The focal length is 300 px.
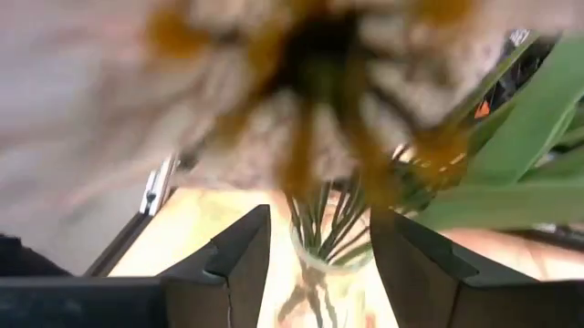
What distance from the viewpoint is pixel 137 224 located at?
30.4 cm

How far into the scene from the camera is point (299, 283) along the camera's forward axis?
0.274m

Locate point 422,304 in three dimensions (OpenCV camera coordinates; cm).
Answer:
(3.1, 3.4, 7.0)

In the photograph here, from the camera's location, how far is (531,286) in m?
0.043

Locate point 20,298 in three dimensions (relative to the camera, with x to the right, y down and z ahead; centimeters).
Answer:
(-3.2, 1.5, 3.4)

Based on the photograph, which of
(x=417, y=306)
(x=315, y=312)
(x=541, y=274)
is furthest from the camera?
(x=541, y=274)

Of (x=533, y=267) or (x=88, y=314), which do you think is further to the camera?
(x=533, y=267)

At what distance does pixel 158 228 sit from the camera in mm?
305

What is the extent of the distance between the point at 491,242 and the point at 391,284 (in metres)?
0.329

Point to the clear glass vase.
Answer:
[325,275]

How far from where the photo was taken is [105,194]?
0.323 m

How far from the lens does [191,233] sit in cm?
30.5

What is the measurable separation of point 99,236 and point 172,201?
76 mm

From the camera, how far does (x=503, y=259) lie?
324 millimetres

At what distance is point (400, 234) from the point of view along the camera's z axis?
0.266 ft

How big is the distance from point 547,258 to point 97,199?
0.507 meters

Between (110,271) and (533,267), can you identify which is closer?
(110,271)
